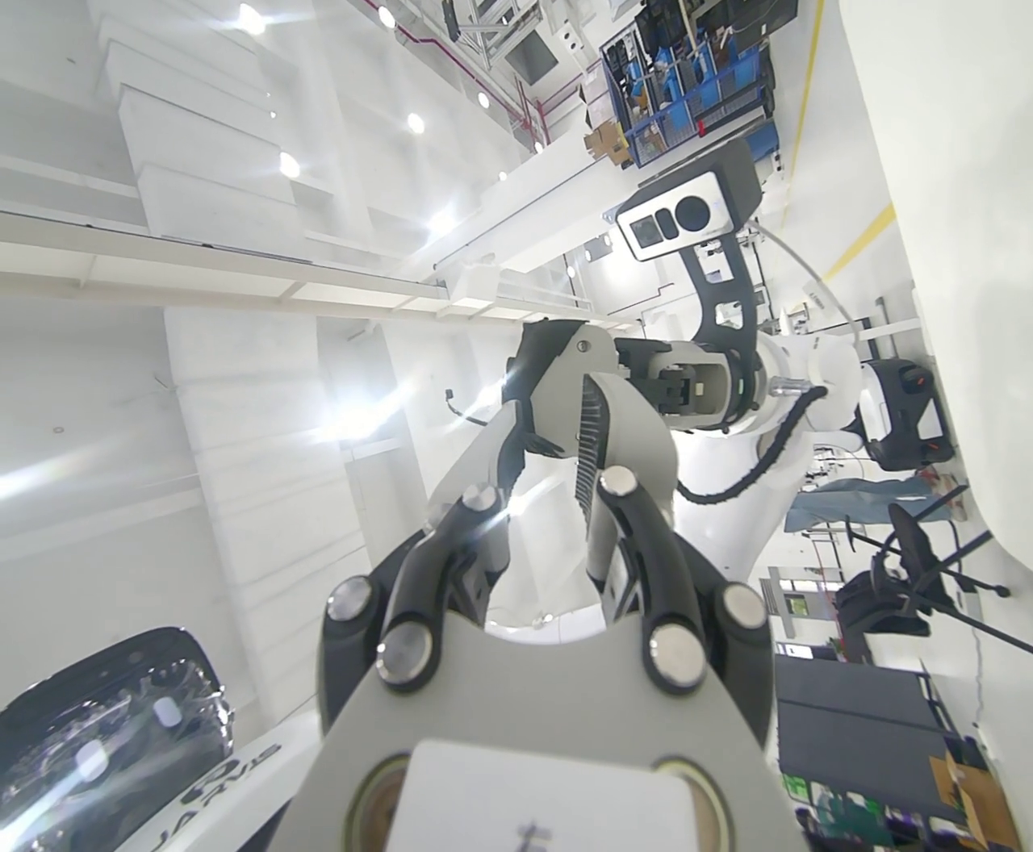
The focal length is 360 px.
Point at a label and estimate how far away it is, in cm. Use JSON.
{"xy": [522, 807], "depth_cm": 4.4}
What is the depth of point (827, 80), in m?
2.387
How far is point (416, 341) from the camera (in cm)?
517.3
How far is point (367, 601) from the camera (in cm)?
7.0
